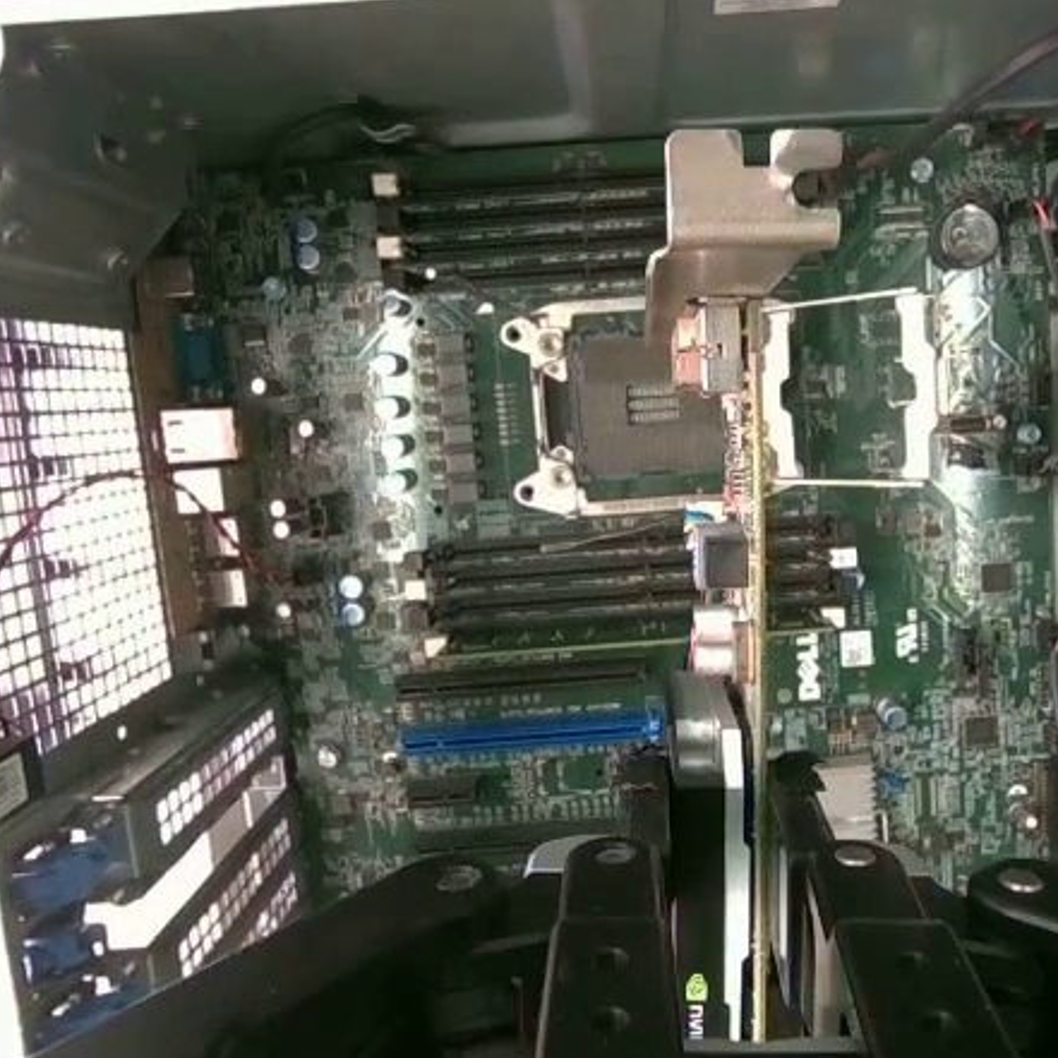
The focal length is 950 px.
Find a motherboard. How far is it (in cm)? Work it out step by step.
Position in the image: (481, 507)
Edge pixels: (192, 530), (1048, 504)
Size in pixels = √((1048 − 192)² + (530 − 504)²) = 856 px
Actual size ≈ 30.4 cm
Depth = focal length × actual size ÷ size in pixels = 950 × 30.4 ÷ 856 = 33.7 cm
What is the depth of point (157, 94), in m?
0.249
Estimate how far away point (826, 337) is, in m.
0.334
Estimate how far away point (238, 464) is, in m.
0.318
